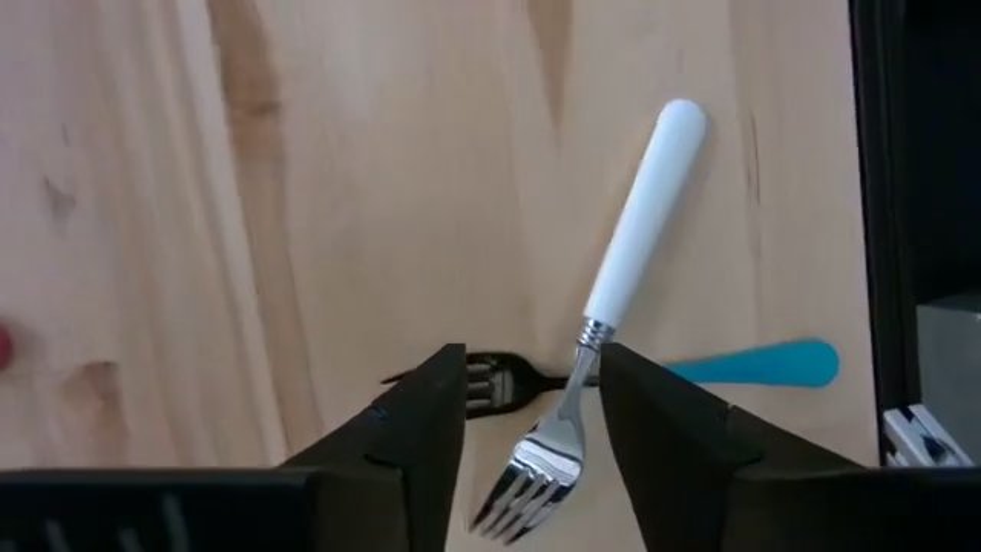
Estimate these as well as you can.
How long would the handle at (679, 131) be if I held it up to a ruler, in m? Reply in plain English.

Taking its longest dimension, the handle at (679, 131) measures about 0.086 m.

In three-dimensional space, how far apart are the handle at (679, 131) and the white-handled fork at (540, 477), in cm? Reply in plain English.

The straight-line distance between the handle at (679, 131) and the white-handled fork at (540, 477) is 13.2 cm.

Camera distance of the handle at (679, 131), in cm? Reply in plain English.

The distance between the lens and the handle at (679, 131) is 17.6 cm.

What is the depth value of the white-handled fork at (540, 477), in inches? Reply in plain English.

The distance from the camera to the white-handled fork at (540, 477) is 6.8 in.

